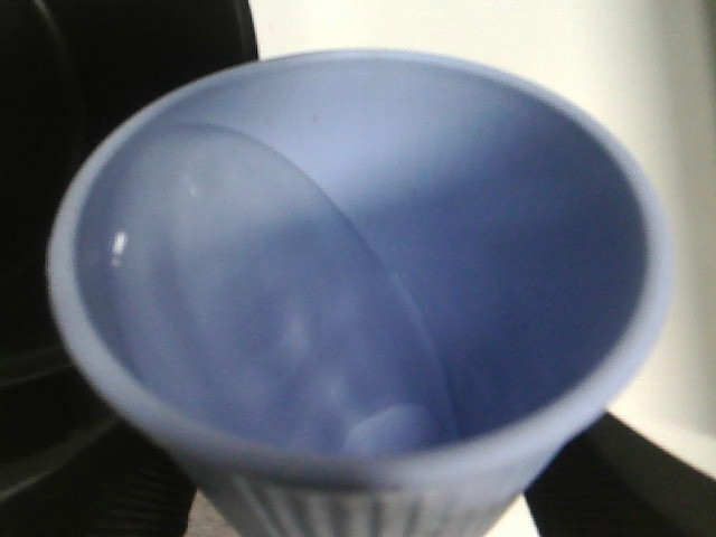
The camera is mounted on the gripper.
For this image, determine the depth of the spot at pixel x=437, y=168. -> ~11.6 centimetres.
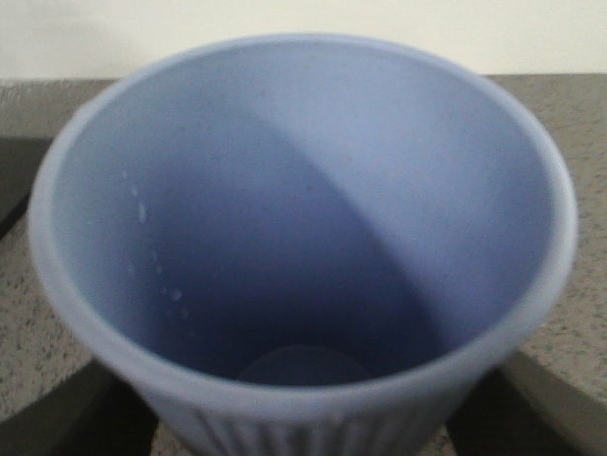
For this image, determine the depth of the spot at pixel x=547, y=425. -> ~6.7 centimetres.
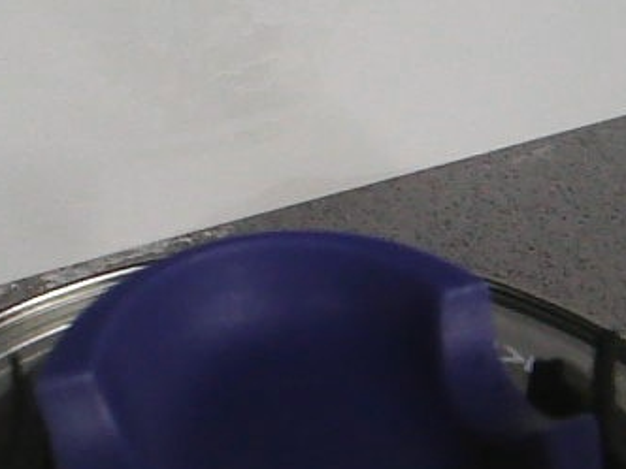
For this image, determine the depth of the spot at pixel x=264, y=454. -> ~11.7 centimetres.
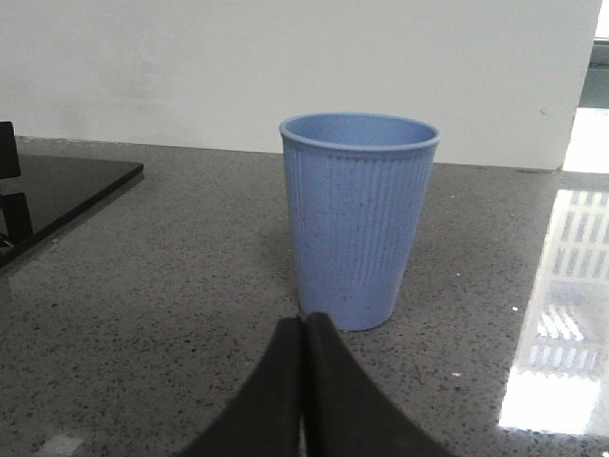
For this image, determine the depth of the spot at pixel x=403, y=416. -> ~7.4 centimetres.
